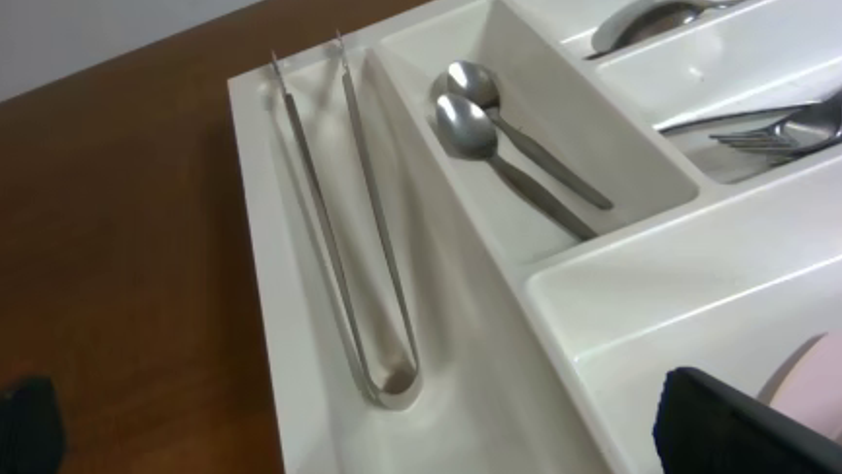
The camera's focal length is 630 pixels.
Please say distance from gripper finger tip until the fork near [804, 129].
300 millimeters
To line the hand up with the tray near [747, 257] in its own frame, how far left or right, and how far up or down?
Right: 150 millimeters, then down: 62 millimeters
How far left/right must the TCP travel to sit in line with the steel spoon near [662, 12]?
Right: 182 millimeters
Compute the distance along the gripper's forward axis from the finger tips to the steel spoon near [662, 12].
320 millimeters
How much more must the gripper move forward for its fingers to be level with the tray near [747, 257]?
136 millimeters
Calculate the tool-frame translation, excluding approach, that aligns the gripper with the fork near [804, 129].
Right: 211 millimeters, then down: 37 millimeters
